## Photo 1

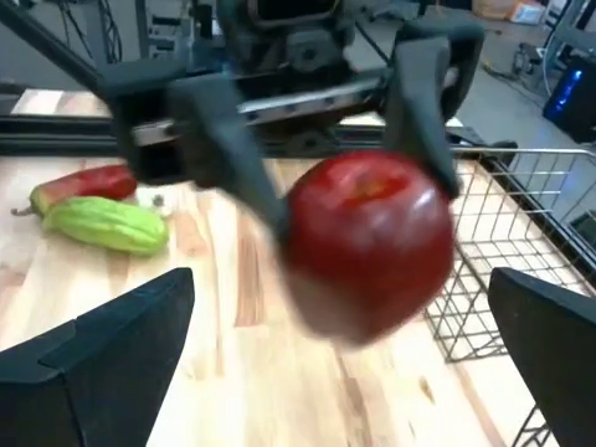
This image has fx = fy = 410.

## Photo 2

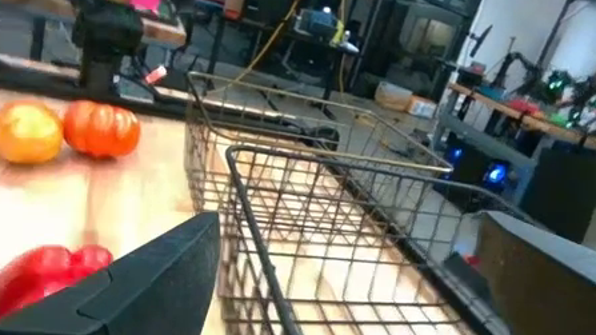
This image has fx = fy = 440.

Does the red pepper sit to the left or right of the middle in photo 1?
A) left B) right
A)
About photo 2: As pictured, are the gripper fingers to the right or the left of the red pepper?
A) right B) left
A)
